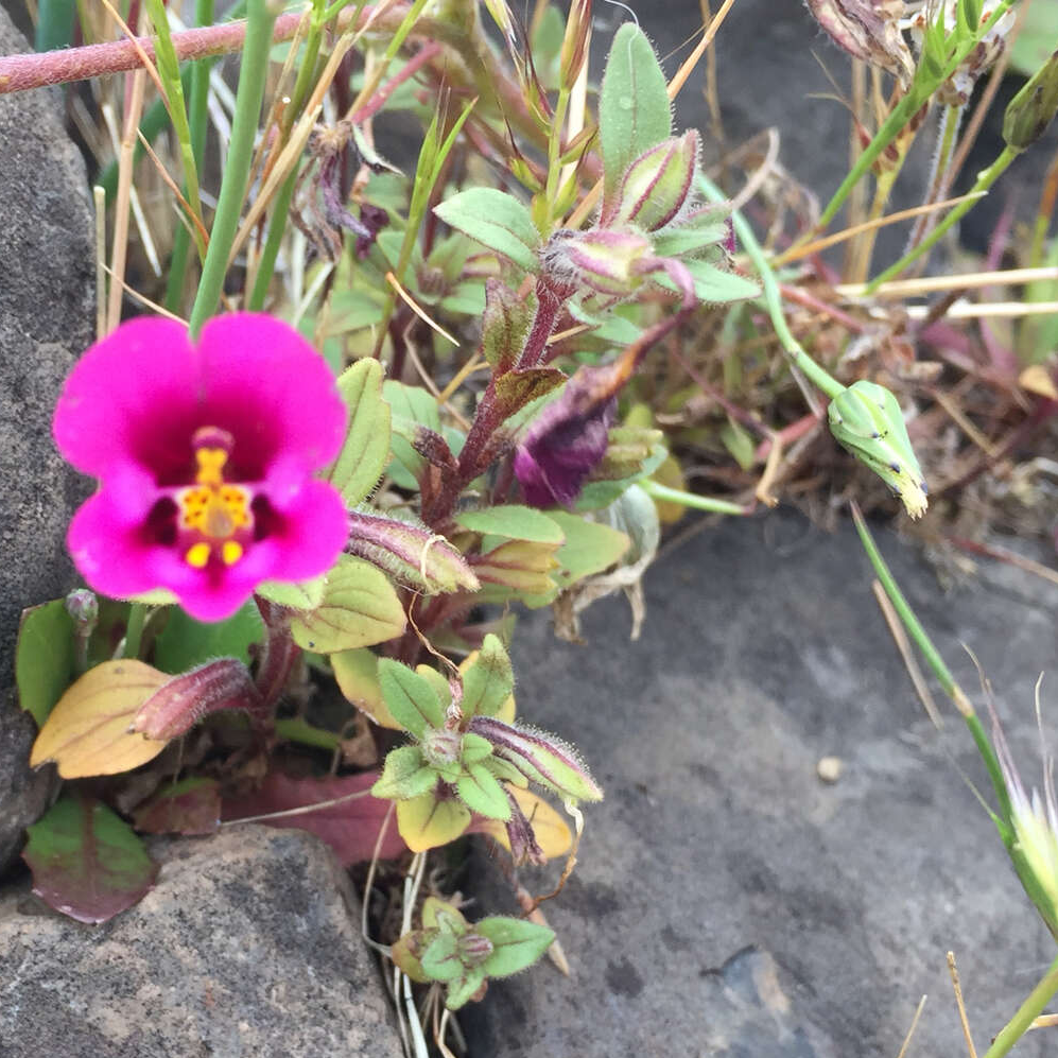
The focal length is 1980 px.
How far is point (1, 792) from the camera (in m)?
0.159
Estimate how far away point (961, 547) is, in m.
0.216
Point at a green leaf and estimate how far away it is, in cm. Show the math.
Pixel: (630, 104)
Edges: (617, 193), (639, 29)
Size in pixels = sqrt((639 - 617)^2 + (193 - 29)^2) = 165 px
True size: about 1.2 cm
Distance from the camera = focal length * true size / size in pixels = 1980 * 1.2 / 165 = 14.4 cm
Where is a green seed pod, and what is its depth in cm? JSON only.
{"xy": [1047, 85], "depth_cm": 17.0}
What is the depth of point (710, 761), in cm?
19.1
